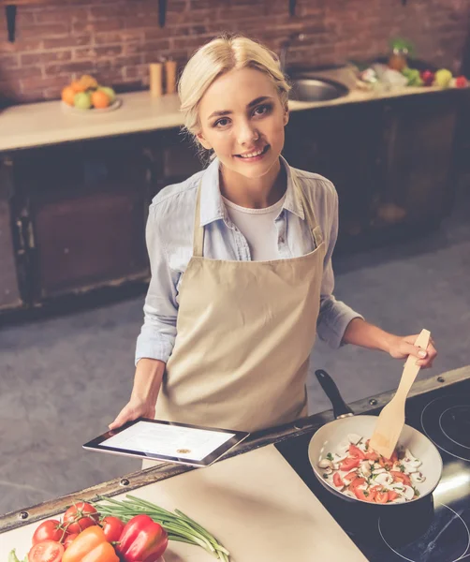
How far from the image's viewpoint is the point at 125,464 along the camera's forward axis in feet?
10.1

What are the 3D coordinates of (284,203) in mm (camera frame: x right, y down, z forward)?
(117, -185, 1712)

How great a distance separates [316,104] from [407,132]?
0.74 metres

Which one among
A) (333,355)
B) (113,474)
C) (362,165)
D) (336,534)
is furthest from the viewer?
(362,165)

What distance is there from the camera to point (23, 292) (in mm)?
3875

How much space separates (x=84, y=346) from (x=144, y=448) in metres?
2.53

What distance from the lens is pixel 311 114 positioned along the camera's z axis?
13.8ft

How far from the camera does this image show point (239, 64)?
5.04 ft

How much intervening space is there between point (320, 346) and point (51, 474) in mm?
1592

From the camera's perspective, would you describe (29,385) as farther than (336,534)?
Yes

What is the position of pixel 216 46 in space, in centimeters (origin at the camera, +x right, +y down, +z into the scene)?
(-4, -50, 154)

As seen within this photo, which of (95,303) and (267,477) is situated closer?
(267,477)

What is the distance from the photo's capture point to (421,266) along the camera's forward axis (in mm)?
4699

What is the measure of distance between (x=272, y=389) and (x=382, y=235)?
130 inches

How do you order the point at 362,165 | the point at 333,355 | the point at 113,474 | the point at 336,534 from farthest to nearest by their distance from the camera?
1. the point at 362,165
2. the point at 333,355
3. the point at 113,474
4. the point at 336,534

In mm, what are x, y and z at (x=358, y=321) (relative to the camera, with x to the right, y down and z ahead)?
(320, 106, 1863)

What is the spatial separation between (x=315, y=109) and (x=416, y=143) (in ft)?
2.79

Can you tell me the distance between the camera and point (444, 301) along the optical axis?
4.33m

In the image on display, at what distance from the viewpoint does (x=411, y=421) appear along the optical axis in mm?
1761

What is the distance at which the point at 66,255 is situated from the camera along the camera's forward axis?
390 centimetres

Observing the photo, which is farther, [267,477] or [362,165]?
[362,165]

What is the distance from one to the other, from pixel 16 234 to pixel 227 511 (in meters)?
2.60

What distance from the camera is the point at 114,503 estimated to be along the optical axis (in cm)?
142
